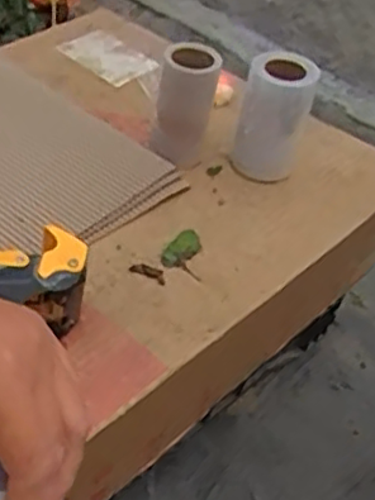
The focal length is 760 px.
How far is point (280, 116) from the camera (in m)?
0.650
